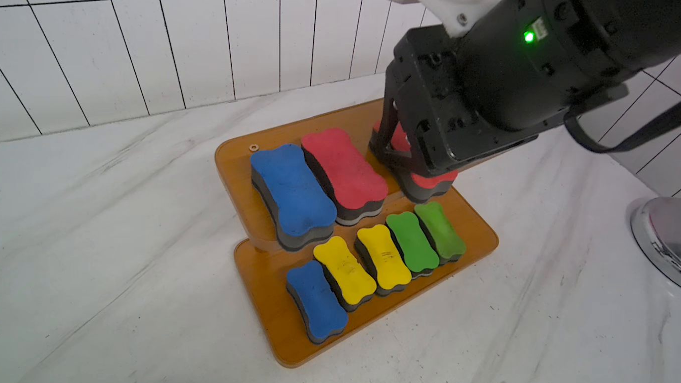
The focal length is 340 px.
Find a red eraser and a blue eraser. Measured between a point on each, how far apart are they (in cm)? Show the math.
Red eraser: at (349, 180), depth ≈ 21.9 cm
Blue eraser: at (303, 209), depth ≈ 20.1 cm
Difference in the image plane ≈ 3.5 cm
Depth difference = 21.9 - 20.1 = 1.8 cm
Straight-line distance = √(difference in the image plane² + depth difference²) = √(3.5² + 1.8²) = 3.9 cm
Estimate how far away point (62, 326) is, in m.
0.300
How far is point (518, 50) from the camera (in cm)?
13.2
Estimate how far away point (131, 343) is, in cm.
29.9
